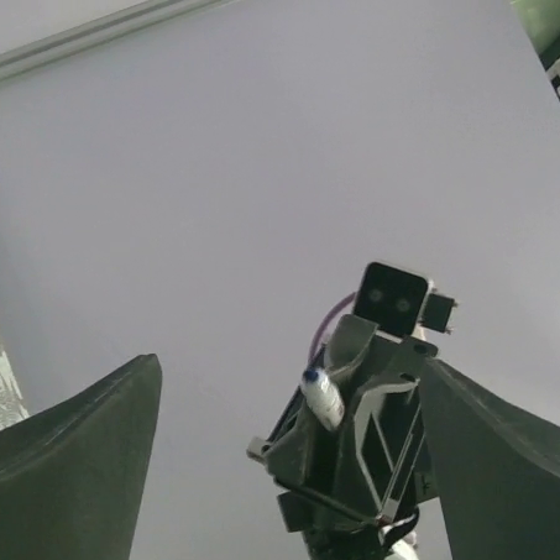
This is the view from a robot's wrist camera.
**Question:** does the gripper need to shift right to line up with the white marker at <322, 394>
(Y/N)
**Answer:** Y

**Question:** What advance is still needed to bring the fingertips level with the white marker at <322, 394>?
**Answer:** The forward offset of the white marker at <322, 394> from the gripper's fingertips along the tool axis is 1.9 cm.

